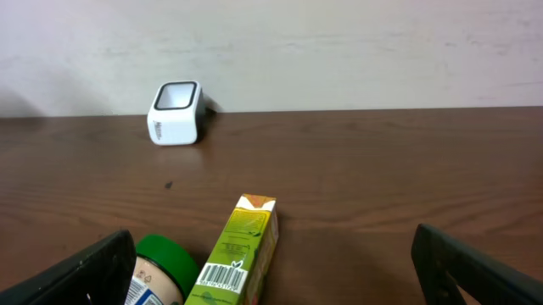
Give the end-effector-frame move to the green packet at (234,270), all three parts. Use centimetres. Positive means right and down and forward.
[-2.6, 9.8, 8.0]

